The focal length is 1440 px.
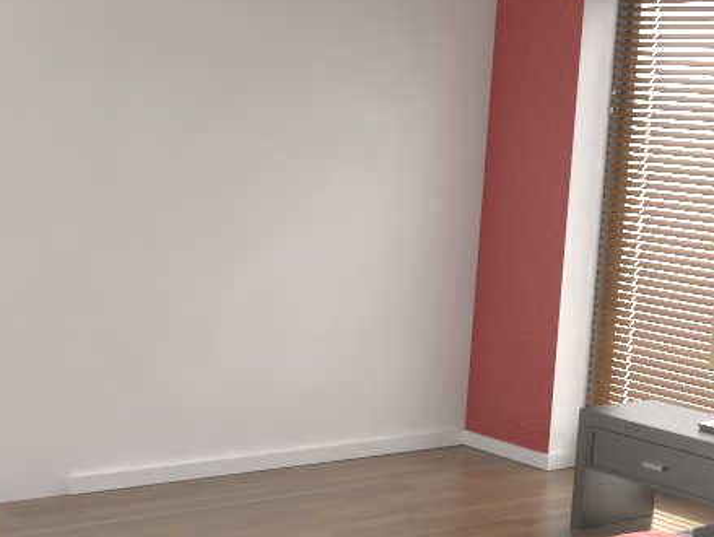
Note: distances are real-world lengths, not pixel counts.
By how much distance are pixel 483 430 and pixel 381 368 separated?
1.92 feet

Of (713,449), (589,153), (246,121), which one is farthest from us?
(589,153)

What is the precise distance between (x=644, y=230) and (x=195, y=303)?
5.93 ft

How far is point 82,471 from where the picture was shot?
16.8ft

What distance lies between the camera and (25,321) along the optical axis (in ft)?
16.1

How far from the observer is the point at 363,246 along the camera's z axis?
19.1 feet

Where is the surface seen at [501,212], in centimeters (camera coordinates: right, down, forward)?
(62, -24, 610)

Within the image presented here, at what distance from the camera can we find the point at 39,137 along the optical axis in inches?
191

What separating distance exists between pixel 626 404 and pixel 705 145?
1.08 meters

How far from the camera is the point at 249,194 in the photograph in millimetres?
5423

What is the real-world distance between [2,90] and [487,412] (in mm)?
2541

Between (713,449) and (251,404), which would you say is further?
(251,404)

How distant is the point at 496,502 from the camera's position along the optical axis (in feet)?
17.6

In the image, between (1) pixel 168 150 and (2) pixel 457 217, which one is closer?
(1) pixel 168 150

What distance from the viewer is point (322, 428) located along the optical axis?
5.79 meters

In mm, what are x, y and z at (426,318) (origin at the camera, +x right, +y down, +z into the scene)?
(296, 208, 6075)

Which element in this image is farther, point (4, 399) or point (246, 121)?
point (246, 121)

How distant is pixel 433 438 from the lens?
616 centimetres

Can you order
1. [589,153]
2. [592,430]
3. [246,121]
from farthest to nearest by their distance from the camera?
[589,153], [246,121], [592,430]

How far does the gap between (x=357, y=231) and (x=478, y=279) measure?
2.34ft

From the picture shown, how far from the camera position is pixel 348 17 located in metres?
5.61

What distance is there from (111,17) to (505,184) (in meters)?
1.91

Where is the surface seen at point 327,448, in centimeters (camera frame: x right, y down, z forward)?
(-12, 72, 579)
